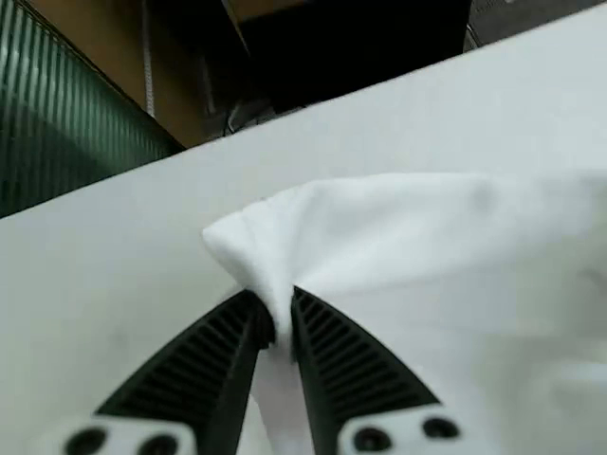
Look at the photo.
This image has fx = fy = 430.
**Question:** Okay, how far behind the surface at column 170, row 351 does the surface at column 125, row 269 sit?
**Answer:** 12.8 in

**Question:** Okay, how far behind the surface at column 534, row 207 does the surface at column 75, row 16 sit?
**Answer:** 35.6 in

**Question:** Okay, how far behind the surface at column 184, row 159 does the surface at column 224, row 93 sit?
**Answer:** 46.5 in

